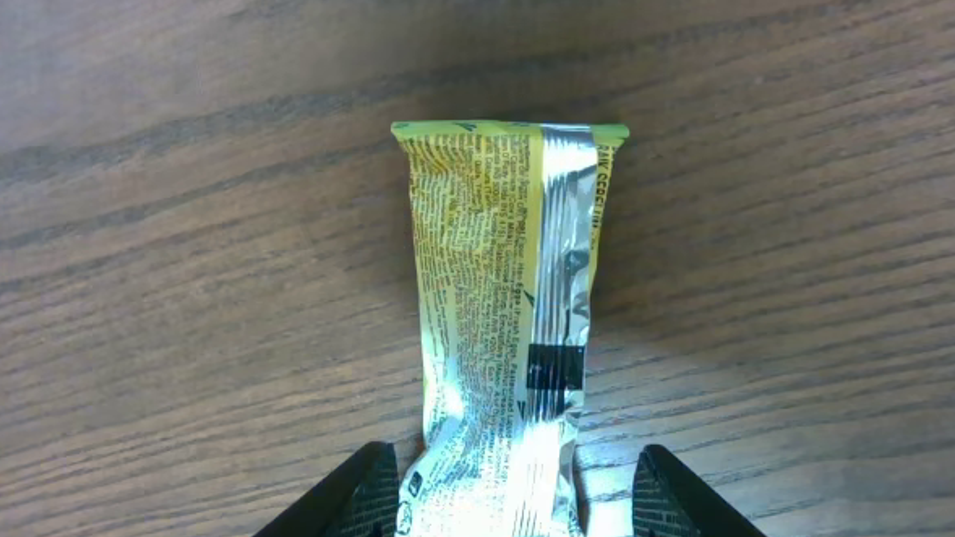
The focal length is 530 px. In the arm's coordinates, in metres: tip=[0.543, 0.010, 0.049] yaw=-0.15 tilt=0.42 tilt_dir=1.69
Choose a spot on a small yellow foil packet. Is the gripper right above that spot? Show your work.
Small yellow foil packet: at (509, 177)
Where the gripper would land: (521, 421)
Error right in the image ≈ -0.002 m
Error up in the image ≈ 0.056 m
Image right, in the arm's axes = (cos(yaw), sin(yaw)) = (cos(-0.15), sin(-0.15)) = (0.989, -0.149)
Image up, in the arm's axes = (-sin(yaw), cos(yaw)) = (0.149, 0.989)
Move = error right × image right + error up × image up = -0.002 × (0.989, -0.149) + 0.056 × (0.149, 0.989) = (0.006, 0.056) m
Goal = tip + move = (0.543, 0.010) + (0.006, 0.056) = (0.549, 0.066) m
Distance to move = √(0.006² + 0.056²) = 0.056 m
Lined up (within 0.02 m)? 0.056 ≥ 0.02, so no
